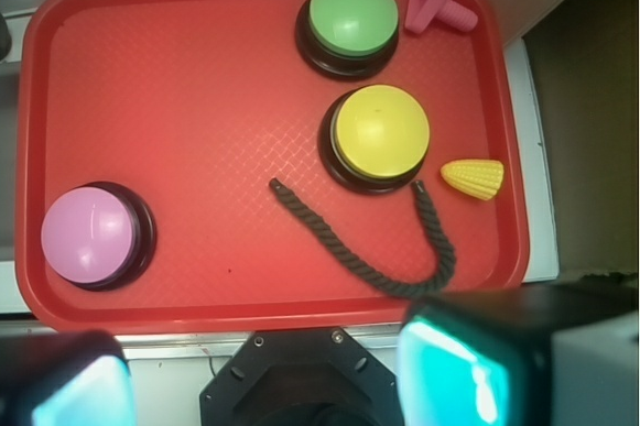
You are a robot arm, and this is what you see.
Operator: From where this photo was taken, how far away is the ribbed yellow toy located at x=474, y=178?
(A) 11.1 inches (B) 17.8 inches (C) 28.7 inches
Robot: A
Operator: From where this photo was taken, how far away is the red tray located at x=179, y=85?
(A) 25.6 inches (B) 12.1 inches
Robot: B
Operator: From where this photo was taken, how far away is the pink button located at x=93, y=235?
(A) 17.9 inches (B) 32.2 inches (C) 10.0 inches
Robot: C
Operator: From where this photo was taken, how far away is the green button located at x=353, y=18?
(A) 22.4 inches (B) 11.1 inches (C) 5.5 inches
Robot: B
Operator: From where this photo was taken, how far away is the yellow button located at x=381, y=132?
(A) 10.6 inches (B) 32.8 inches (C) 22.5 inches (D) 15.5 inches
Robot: A
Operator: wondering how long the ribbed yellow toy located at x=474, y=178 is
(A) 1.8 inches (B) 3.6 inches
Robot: A
